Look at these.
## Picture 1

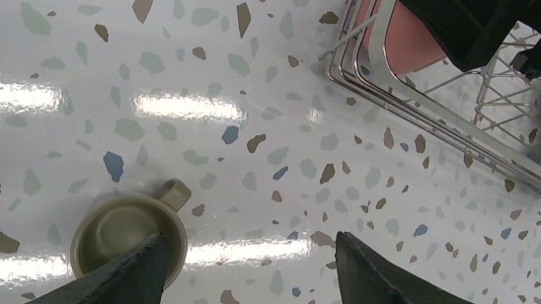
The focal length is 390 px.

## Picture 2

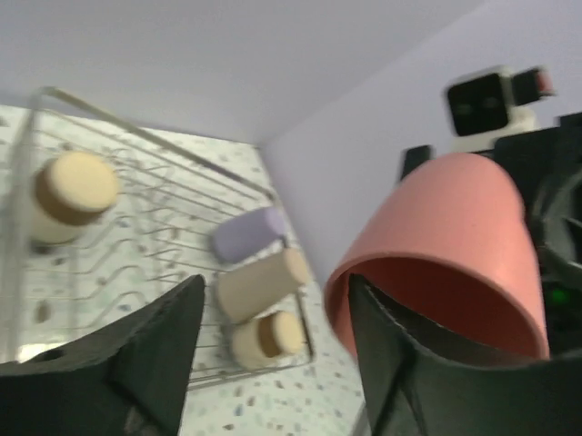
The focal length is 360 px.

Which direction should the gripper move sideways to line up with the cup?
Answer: right
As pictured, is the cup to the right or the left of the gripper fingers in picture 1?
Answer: left
